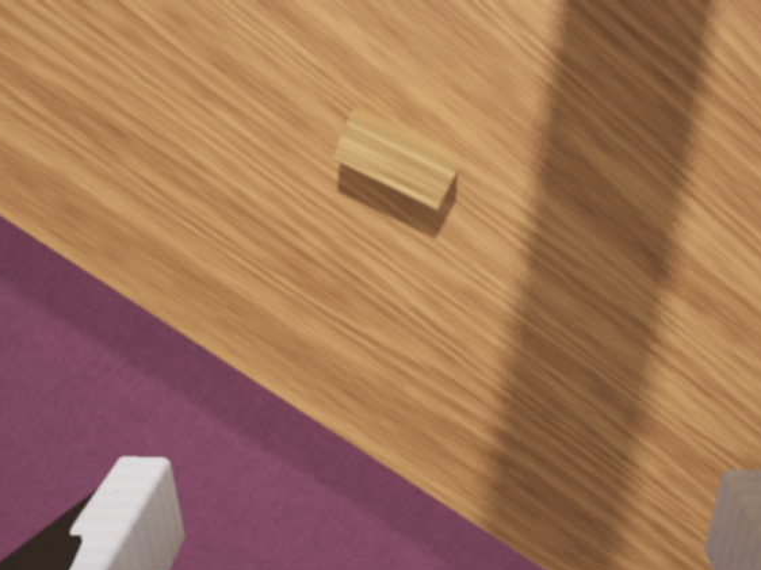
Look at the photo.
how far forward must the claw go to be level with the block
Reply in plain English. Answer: About 24cm along the axis.
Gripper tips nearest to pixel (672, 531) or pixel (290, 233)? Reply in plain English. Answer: That would be pixel (290, 233).
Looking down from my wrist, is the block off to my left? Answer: yep
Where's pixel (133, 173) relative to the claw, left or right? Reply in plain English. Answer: For pixel (133, 173), it's left.
